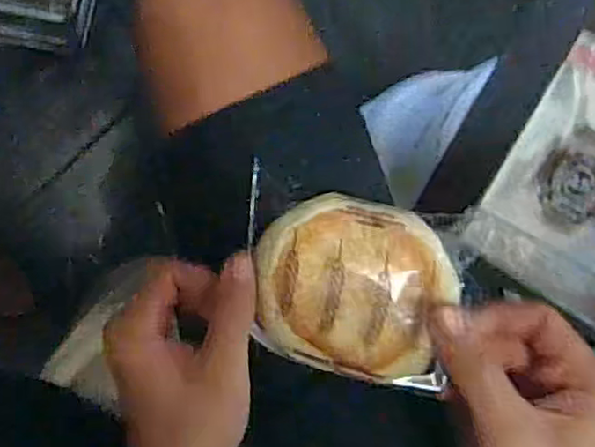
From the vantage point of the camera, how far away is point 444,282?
35.1 centimetres

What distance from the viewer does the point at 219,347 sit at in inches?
13.13

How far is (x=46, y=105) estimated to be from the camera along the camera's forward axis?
81.4 cm

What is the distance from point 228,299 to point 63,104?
0.611m

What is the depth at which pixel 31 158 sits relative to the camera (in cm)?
82.7

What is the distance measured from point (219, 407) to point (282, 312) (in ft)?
0.194

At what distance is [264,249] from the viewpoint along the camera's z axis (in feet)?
1.130

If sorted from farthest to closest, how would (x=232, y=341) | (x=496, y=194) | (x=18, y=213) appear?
(x=18, y=213), (x=496, y=194), (x=232, y=341)

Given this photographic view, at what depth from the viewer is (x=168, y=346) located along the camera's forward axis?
0.328 m

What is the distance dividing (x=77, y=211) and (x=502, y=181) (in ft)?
1.853

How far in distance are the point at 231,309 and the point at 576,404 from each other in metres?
0.170

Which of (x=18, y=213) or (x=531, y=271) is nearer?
(x=531, y=271)

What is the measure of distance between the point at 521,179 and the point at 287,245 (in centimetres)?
36.6

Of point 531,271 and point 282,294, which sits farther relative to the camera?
point 531,271

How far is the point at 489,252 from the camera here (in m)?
0.634

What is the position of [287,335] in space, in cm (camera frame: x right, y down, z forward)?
(-1.0, 5.8, 34.6)

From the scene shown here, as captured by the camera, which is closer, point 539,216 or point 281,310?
point 281,310

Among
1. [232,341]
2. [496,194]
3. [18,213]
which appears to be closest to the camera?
[232,341]

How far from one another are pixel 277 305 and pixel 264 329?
0.051ft

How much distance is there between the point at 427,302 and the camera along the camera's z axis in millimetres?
348

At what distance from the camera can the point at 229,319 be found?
0.336m

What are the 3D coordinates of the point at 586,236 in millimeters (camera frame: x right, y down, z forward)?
(249, 4, 646)

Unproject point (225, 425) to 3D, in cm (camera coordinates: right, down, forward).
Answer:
(-4.2, 10.4, 34.1)
